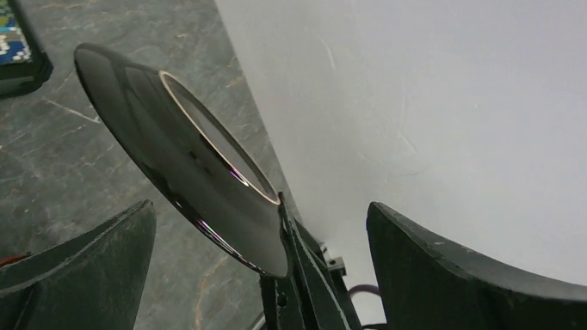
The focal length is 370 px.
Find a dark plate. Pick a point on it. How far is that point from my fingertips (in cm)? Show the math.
Where the fingertips would meet: pixel (262, 212), depth ≈ 14.9 cm
Dark plate: pixel (182, 147), depth ≈ 20.2 cm
Forward = object depth - fingertip depth = 20.2 - 14.9 = 5.3 cm
Right of the fingertips ≈ -4.5 cm
Down from the fingertips ≈ -2.9 cm
Total distance = √(forward² + right² + down²) = √(5.3² + (-4.5)² + (-2.9)²) = 7.5 cm
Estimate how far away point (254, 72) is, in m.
0.767
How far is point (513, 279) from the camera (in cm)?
7.5
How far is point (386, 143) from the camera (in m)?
0.688
